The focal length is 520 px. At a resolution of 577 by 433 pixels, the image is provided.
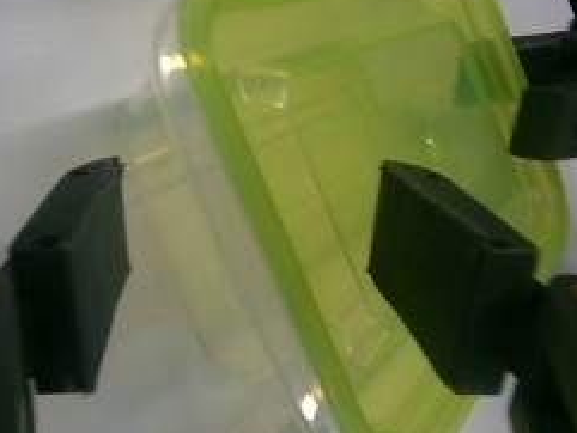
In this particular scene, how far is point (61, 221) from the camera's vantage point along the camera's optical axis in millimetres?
75

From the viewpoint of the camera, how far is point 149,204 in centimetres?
13.1

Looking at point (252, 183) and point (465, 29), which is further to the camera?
point (465, 29)

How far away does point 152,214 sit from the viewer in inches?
5.16

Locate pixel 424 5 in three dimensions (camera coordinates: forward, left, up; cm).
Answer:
(18.2, -4.5, 7.1)

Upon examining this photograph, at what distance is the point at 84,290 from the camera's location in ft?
0.243

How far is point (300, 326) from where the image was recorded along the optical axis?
94mm

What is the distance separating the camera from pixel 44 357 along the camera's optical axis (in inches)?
2.80

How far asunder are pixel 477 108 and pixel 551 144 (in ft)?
0.098

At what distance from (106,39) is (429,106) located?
112 mm

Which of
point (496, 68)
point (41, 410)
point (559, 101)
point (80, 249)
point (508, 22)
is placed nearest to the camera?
point (80, 249)

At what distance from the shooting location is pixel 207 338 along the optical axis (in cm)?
13.6

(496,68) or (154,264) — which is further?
(496,68)

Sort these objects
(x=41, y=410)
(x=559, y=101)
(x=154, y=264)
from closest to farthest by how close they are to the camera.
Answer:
(x=41, y=410) → (x=154, y=264) → (x=559, y=101)

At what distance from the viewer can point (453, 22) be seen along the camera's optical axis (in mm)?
188

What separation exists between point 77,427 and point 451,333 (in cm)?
7.9

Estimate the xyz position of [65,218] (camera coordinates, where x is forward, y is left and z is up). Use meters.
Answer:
(0.075, 0.034, 0.000)

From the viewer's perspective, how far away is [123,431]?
114 mm

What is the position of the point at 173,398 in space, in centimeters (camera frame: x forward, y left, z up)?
(12.5, 2.8, -4.5)

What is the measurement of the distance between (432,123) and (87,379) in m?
0.150

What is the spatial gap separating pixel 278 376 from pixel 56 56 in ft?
0.340

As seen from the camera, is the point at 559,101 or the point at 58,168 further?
the point at 559,101

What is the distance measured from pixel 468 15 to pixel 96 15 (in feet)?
0.416
